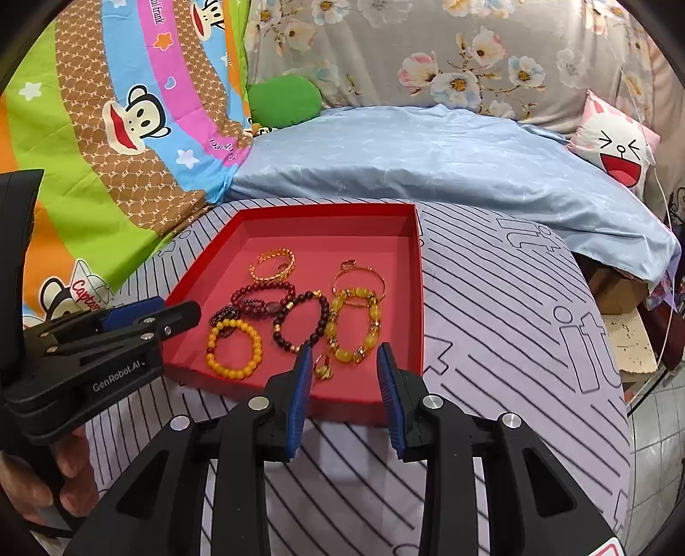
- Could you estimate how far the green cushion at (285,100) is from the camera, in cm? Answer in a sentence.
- The green cushion at (285,100) appears at a camera distance of 88.7 centimeters.
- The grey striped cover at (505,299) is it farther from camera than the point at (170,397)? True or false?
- true
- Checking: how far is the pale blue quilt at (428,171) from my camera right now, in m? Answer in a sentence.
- Looking through the camera, the pale blue quilt at (428,171) is about 0.428 meters away.
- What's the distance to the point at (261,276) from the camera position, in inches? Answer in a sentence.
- In camera coordinates, the point at (261,276) has a depth of 12.1 inches.
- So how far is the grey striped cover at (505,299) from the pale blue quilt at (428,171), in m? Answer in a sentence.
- The distance of the grey striped cover at (505,299) from the pale blue quilt at (428,171) is about 0.293 meters.
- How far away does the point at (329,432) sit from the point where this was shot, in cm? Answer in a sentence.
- The camera sees the point at (329,432) at a depth of 17.3 centimeters.
